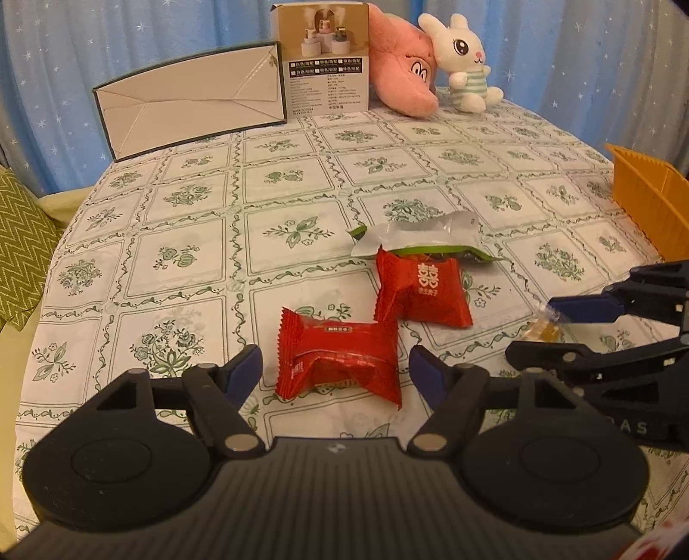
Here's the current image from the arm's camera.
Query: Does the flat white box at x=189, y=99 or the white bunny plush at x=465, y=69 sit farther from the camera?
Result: white bunny plush
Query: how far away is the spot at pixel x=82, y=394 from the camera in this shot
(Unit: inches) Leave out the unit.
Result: 5.8
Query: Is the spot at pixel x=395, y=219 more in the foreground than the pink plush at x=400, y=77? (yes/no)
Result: Yes
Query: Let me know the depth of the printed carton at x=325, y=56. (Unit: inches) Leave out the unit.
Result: 15.3
